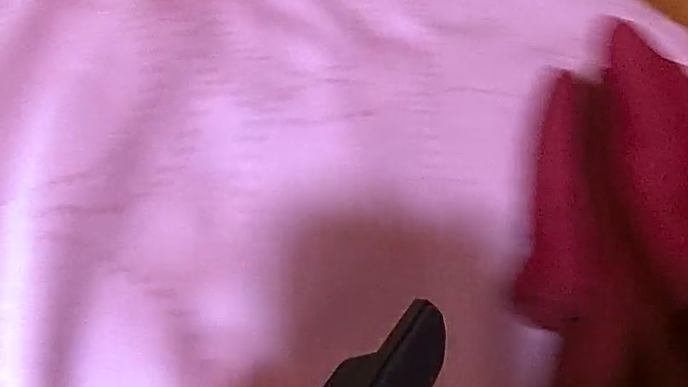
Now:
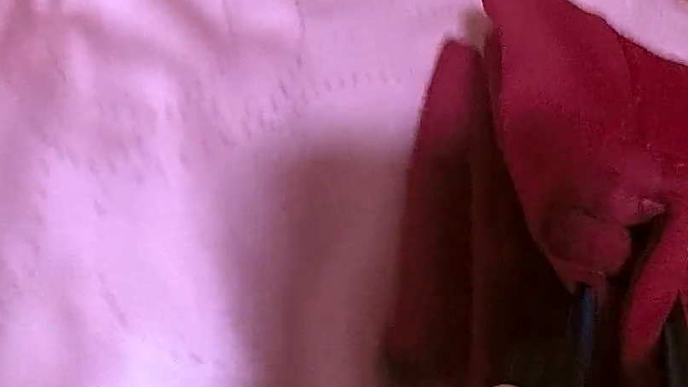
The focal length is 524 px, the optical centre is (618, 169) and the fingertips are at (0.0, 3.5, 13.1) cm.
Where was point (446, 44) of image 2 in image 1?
[554, 74]
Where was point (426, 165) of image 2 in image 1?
[543, 161]
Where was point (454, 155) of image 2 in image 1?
[568, 156]
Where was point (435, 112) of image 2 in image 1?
[552, 127]
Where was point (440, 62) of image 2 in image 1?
[550, 86]
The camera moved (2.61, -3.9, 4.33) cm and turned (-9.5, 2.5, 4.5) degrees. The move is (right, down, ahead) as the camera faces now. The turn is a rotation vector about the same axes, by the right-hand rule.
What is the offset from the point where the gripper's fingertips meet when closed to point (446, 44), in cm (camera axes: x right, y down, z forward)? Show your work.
Same point in image 1: (554, 74)
Lens distortion: too large to triangulate
Estimated depth ≈ 23.8 cm
Right of the camera ≈ -8.3 cm
Down from the camera ≈ -6.0 cm
Offset = (right, down, depth) − fingertips = (-8.3, -6.0, 23.8) − (0.0, 3.5, 13.1) = (-8.3, -9.5, 10.7) cm
If I closed now, would that point be between the fingertips? no
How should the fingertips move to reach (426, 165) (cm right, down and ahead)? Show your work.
Same point in image 1: (543, 161)
Lens distortion: too large to triangulate
Estimated depth ≈ 19.5 cm
Right of the camera ≈ -7.5 cm
Down from the camera ≈ -0.2 cm
Offset = (right, down, depth) − fingertips = (-7.5, -0.2, 19.5) − (0.0, 3.5, 13.1) = (-7.5, -3.7, 6.4) cm
If I closed now, would that point be between the fingertips? no
